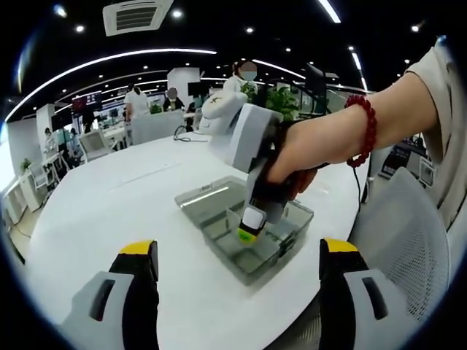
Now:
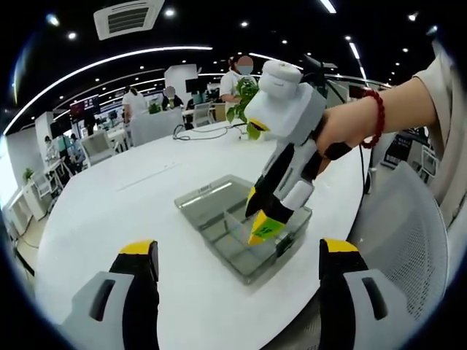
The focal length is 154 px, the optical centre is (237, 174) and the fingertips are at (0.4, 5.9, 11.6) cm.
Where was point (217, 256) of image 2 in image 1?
[218, 254]
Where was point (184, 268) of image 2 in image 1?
[184, 266]
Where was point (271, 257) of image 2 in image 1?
[273, 256]
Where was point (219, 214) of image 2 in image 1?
[220, 213]
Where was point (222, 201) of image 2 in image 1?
[224, 201]
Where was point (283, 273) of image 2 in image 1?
[285, 272]
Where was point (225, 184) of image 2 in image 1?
[226, 185]
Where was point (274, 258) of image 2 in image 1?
[276, 258]
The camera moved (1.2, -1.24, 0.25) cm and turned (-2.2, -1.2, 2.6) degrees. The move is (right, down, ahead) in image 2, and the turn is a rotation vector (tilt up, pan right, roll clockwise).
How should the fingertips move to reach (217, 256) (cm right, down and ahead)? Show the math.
Same point in image 1: (218, 254)
Lens distortion: too large to triangulate
Depth by eye ≈ 22.3 cm
Right of the camera ≈ -3.3 cm
Down from the camera ≈ 13.3 cm
Offset = (right, down, depth) - fingertips = (-3.3, 13.3, 22.3) - (0.4, 5.9, 11.6) = (-3.7, 7.4, 10.7) cm
Is that point where the fingertips would close? no
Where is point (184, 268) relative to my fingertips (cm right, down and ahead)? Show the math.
Same point in image 1: (184, 266)
Lens distortion: too large to triangulate
Depth by eye ≈ 20.1 cm
Right of the camera ≈ -8.3 cm
Down from the camera ≈ 15.0 cm
Offset = (right, down, depth) - fingertips = (-8.3, 15.0, 20.1) - (0.4, 5.9, 11.6) = (-8.7, 9.1, 8.5) cm
Is that point where the fingertips would close? no
